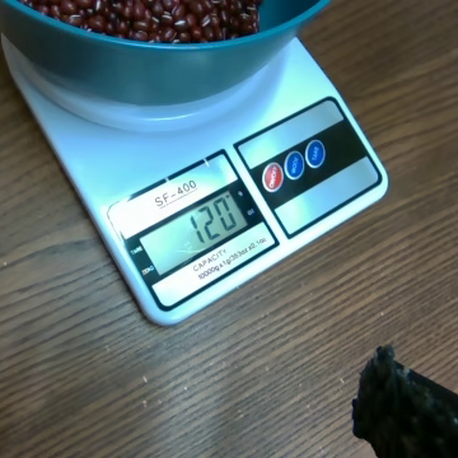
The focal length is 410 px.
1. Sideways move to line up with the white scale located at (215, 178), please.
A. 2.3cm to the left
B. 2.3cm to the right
B. 2.3cm to the right
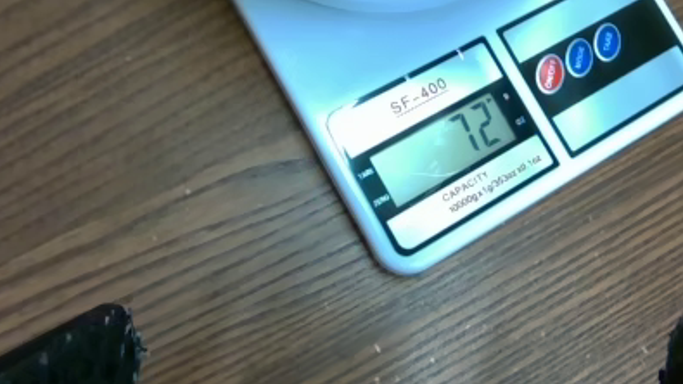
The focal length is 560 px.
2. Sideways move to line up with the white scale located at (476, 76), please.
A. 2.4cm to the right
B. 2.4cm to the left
A. 2.4cm to the right
